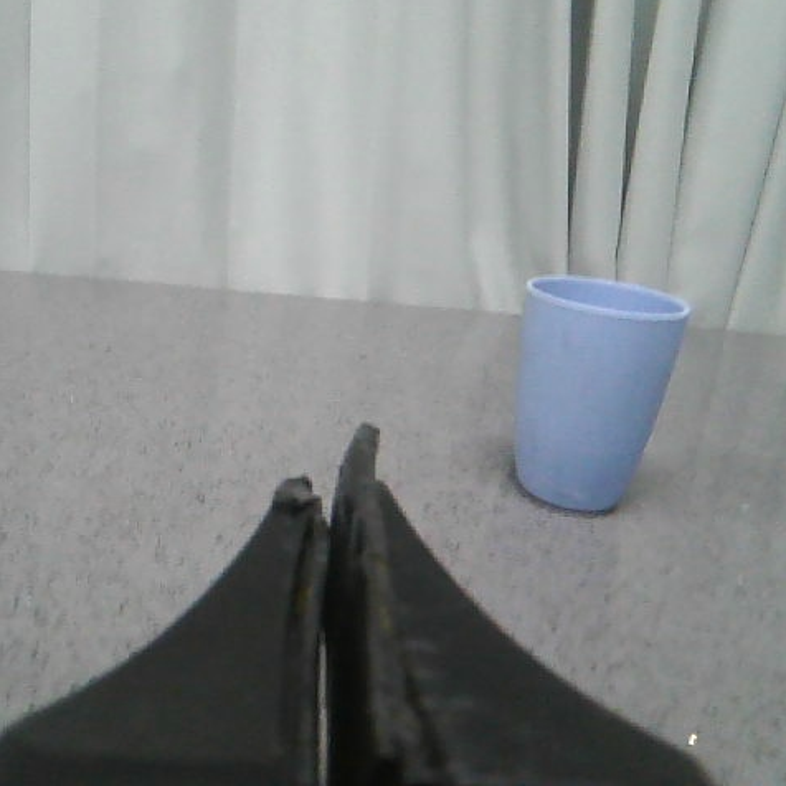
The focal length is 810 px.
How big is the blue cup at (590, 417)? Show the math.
True size: about 12.4 cm
Endpoints: (576, 510), (611, 281)
Size in the image = sqrt((611 - 576)^2 + (510 - 281)^2) = 232 px
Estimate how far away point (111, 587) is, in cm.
31.1
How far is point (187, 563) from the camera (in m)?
0.332
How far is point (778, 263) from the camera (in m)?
0.840
